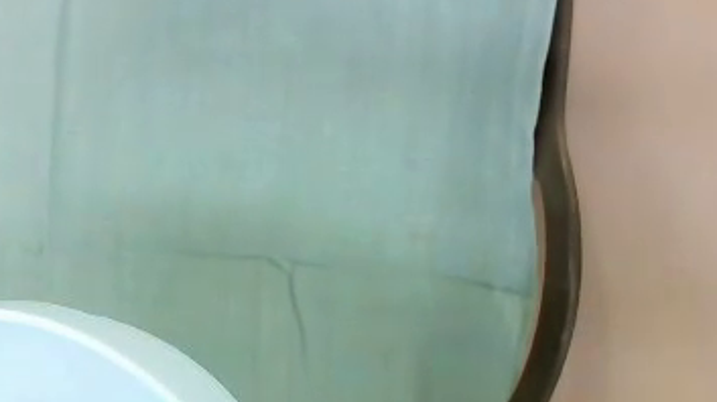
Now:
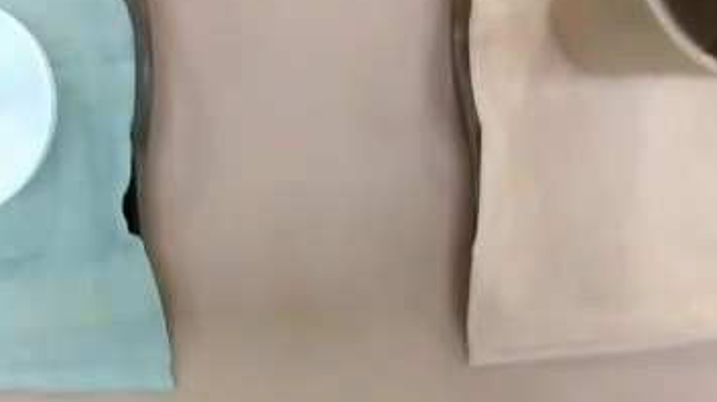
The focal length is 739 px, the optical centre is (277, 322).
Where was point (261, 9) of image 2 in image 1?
[709, 251]
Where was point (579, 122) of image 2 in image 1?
out of view
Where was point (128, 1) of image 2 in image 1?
[538, 208]
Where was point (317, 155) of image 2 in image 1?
out of view
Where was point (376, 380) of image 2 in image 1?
out of view
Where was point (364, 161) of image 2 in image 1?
out of view
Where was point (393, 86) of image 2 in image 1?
out of view
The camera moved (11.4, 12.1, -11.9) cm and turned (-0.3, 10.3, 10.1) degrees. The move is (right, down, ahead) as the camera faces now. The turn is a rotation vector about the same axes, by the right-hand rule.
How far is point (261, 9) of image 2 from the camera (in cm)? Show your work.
Same point in image 1: (709, 251)
Lens distortion: too large to triangulate
Estimated depth ≈ 37.8 cm
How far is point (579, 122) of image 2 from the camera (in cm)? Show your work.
Same point in image 1: out of view, so can't triangulate
Estimated depth ≈ 37.3 cm
